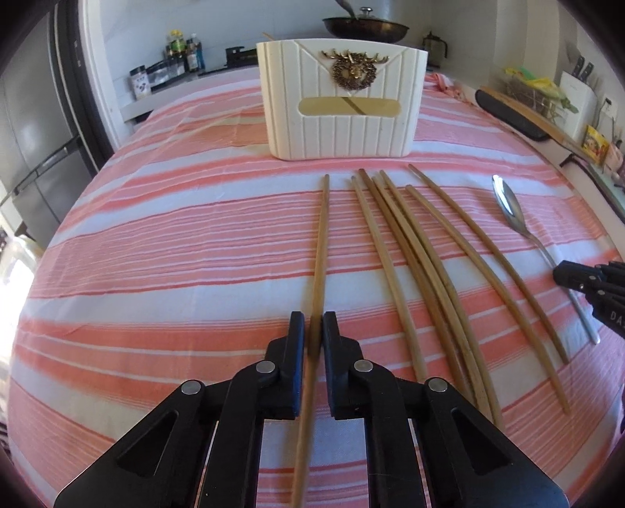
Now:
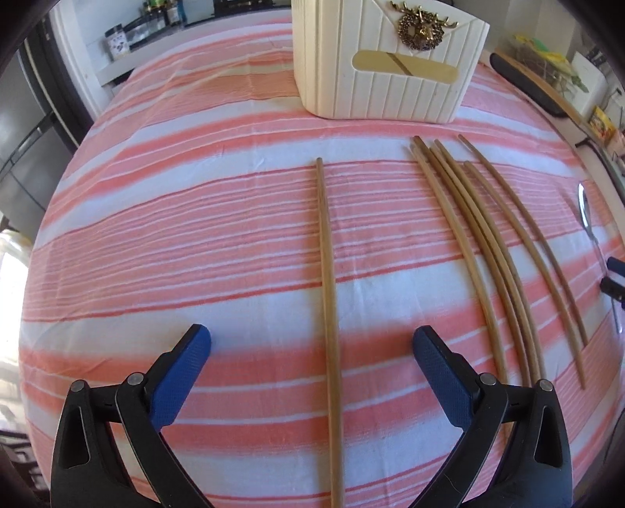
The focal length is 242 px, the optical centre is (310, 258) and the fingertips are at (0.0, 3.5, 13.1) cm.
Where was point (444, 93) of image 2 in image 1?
[391, 126]
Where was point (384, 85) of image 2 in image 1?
[331, 127]
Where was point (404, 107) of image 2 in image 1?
[353, 144]
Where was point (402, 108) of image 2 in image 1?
[351, 146]
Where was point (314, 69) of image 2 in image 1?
[271, 119]
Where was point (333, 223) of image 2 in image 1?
[262, 238]
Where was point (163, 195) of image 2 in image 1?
[151, 215]
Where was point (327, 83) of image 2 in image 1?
[280, 130]
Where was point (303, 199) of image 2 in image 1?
[245, 221]
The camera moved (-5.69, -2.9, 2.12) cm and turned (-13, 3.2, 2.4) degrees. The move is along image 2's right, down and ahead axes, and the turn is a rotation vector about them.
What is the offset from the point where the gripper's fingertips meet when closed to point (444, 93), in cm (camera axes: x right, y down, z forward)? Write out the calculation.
Match in image 1: (391, 126)
Lens distortion: too large to triangulate
Estimated depth ~ 15.2 cm
Right of the camera ~ 12.0 cm
Down from the camera ~ -14.7 cm
From the fingertips = (right, down, depth) - fingertips = (12.0, -14.7, 15.2) - (0.0, 3.5, 13.1) = (12.0, -18.2, 2.1) cm
Would the fingertips close on that exact spot? no
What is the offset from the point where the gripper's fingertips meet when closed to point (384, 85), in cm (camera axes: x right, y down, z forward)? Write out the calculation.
Match in image 1: (331, 127)
Lens distortion: too large to triangulate
Estimated depth ~ 15.0 cm
Right of the camera ~ 6.0 cm
Down from the camera ~ -13.8 cm
From the fingertips = (right, down, depth) - fingertips = (6.0, -13.8, 15.0) - (0.0, 3.5, 13.1) = (6.0, -17.3, 1.9) cm
Would the fingertips close on that exact spot? no
